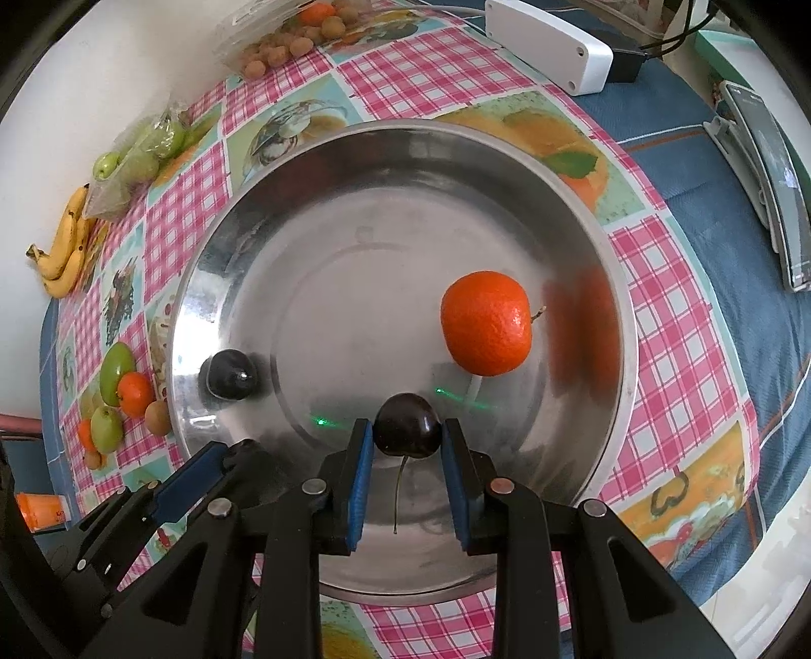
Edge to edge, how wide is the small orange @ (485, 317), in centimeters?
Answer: 3.2cm.
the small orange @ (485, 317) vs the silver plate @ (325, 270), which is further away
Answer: The silver plate.
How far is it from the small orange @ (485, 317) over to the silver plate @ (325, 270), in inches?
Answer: 3.8in.
